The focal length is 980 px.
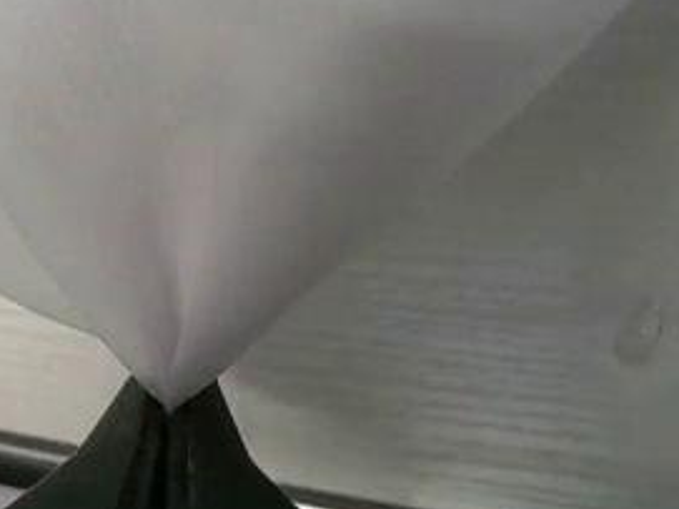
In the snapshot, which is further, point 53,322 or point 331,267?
point 53,322

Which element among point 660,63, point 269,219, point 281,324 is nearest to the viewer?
point 660,63

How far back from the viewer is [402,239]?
13.8cm

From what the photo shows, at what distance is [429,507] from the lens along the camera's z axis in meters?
0.187

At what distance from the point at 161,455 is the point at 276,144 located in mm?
44

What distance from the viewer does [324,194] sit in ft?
0.437

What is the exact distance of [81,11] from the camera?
0.119 metres

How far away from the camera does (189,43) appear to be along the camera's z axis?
12.0 centimetres

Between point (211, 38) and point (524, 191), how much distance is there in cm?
4.4

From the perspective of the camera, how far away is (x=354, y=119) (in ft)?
0.405

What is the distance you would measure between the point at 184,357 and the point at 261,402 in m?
0.039

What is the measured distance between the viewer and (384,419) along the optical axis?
16.9 cm

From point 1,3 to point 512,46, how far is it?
63 mm

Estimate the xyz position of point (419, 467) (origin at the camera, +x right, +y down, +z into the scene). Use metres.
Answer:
(0.014, 0.038, 0.178)

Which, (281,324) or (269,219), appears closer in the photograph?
(269,219)

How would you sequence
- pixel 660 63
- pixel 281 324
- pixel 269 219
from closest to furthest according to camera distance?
1. pixel 660 63
2. pixel 269 219
3. pixel 281 324

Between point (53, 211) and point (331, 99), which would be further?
point (53, 211)

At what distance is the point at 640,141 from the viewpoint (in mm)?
119

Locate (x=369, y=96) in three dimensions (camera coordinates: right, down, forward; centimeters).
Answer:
(0.3, -1.9, 12.1)

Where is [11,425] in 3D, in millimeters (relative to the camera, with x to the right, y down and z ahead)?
(-70, 36, 202)

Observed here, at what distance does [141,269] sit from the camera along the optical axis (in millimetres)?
144

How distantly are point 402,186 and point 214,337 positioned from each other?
0.035m

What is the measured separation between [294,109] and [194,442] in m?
0.043
